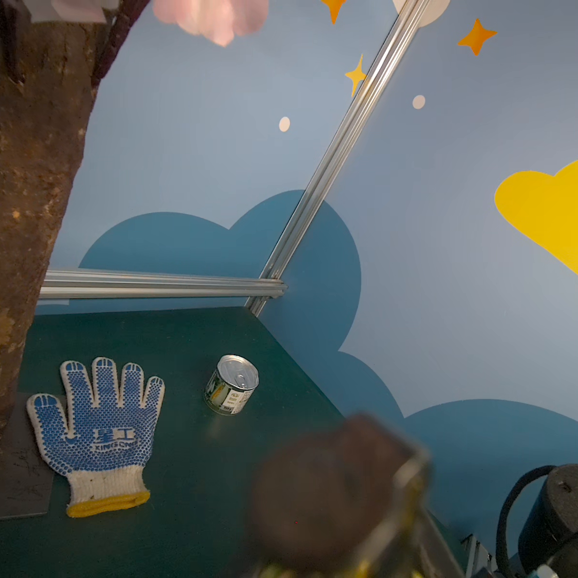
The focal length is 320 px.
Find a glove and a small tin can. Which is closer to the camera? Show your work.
Glove: at (95, 444), depth: about 37.3 cm
Small tin can: at (233, 382), depth: about 50.7 cm
Compare the depths: 37.3 < 50.7
Answer: glove
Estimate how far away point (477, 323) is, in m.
0.617
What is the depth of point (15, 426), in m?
0.342
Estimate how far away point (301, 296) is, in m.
0.793
